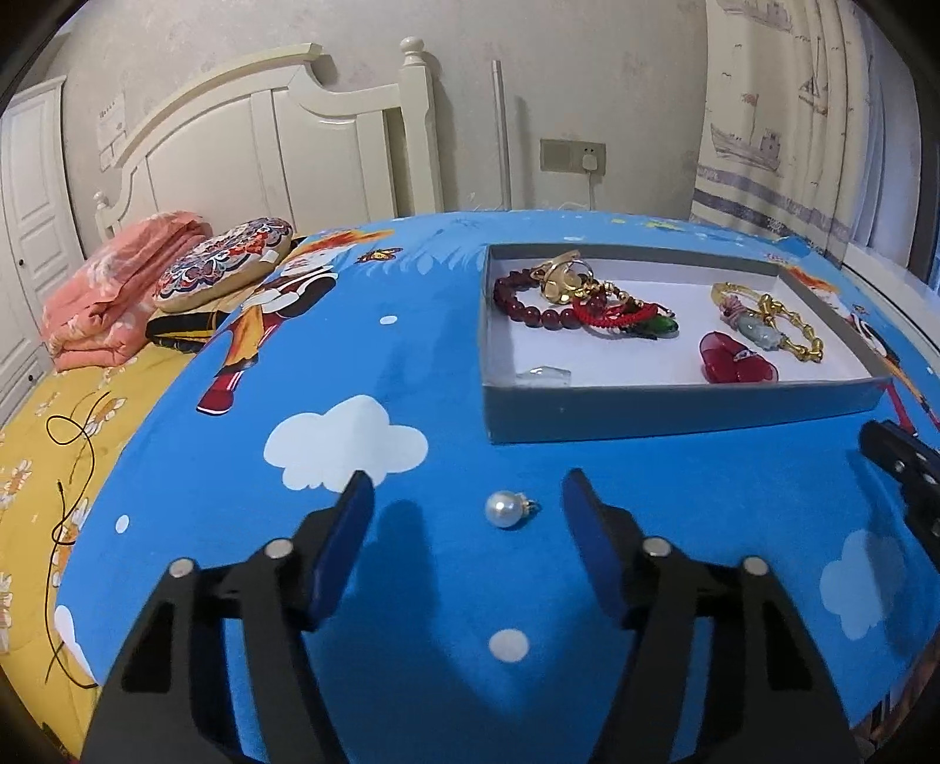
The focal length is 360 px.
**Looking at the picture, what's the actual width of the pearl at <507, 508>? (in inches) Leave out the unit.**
0.6

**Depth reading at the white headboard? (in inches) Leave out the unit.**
28.4

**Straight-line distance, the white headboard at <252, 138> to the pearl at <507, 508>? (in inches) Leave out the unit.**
45.4

